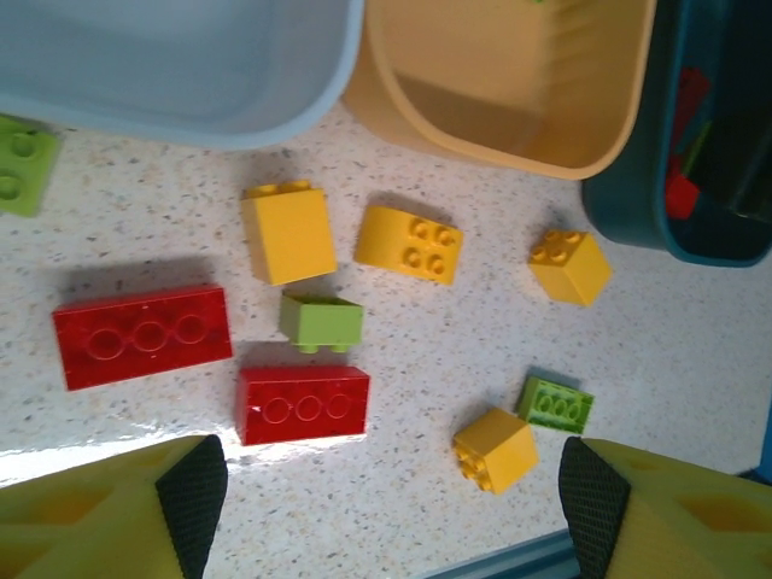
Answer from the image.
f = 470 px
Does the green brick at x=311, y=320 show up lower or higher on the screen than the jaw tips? higher
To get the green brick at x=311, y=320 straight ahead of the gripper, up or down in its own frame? down
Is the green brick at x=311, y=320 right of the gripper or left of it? left
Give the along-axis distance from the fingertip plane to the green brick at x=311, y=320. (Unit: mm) around 117 mm
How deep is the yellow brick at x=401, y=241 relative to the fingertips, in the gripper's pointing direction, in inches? around 6 in
